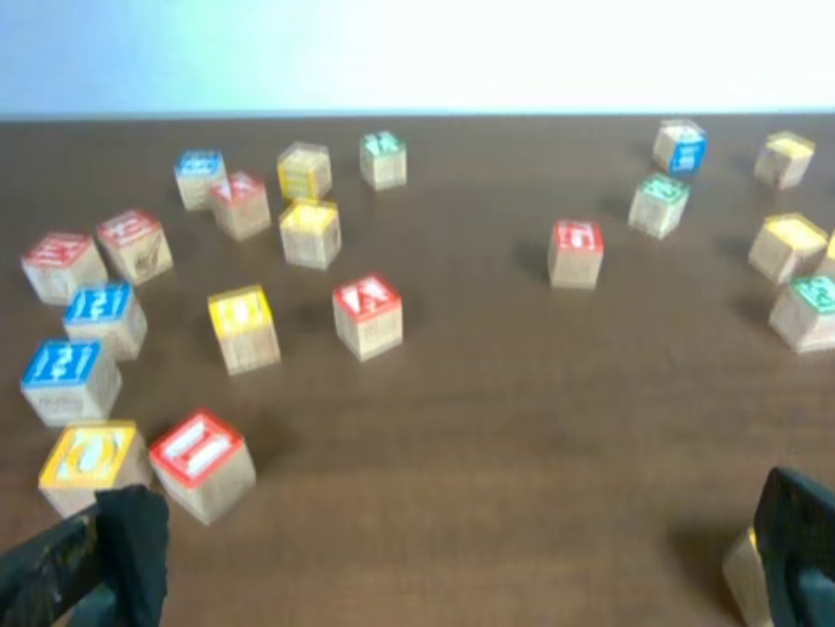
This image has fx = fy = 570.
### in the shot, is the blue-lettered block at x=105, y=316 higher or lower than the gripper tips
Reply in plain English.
In the shot, the blue-lettered block at x=105, y=316 appears higher than the gripper tips.

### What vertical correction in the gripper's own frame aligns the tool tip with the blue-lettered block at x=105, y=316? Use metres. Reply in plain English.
The TCP, moving up or down in the tool frame to center on the blue-lettered block at x=105, y=316, needs to go 0.066 m down.

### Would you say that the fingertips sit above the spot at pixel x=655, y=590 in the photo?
Yes.

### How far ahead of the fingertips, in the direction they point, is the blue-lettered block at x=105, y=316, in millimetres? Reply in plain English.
The axial distance from the jaws to the blue-lettered block at x=105, y=316 is 208 mm.

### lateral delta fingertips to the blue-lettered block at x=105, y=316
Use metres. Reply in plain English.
The sideways correction needed to align the end effector with the blue-lettered block at x=105, y=316 is 0.188 m to the left.

